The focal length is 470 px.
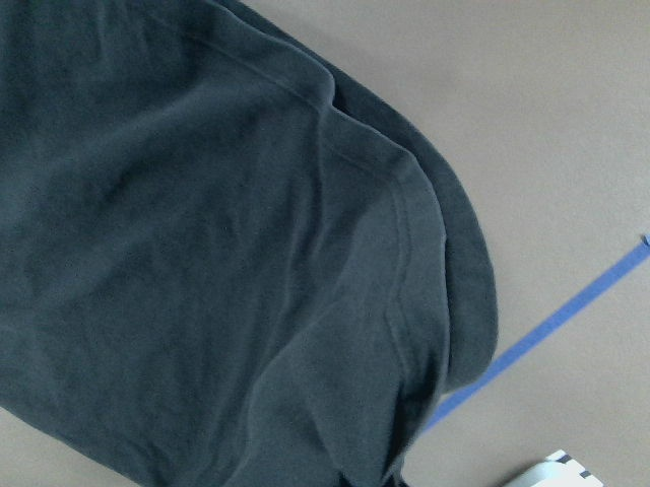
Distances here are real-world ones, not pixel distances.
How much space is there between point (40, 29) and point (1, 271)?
16.1cm

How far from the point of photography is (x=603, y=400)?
0.314m

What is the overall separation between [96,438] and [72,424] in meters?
0.022

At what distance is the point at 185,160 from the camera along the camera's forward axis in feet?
0.958

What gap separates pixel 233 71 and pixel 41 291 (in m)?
0.205

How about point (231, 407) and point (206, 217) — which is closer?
point (206, 217)

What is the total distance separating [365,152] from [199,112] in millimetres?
102

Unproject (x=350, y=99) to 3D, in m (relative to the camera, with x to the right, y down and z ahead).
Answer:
(0.014, -0.083, 0.273)

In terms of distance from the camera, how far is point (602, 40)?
0.247 m

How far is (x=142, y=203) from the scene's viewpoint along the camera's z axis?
0.996ft

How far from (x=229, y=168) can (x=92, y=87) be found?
9.6cm

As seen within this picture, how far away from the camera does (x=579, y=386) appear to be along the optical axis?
31.2cm

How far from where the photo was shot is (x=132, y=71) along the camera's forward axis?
0.925ft

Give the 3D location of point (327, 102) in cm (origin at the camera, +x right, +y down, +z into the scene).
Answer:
(0.1, -8.1, 27.5)

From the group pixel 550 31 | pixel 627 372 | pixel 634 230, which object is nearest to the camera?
pixel 550 31

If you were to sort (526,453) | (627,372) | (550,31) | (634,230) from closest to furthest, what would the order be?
(550,31) < (634,230) < (627,372) < (526,453)

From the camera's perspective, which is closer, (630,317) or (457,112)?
(457,112)

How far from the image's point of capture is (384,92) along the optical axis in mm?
270

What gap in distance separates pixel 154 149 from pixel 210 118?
41 mm

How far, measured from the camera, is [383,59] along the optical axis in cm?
26.5

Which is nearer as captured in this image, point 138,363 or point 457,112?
point 457,112

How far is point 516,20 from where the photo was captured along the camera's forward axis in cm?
25.0

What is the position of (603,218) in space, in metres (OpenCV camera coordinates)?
(0.162, -0.014, 0.275)
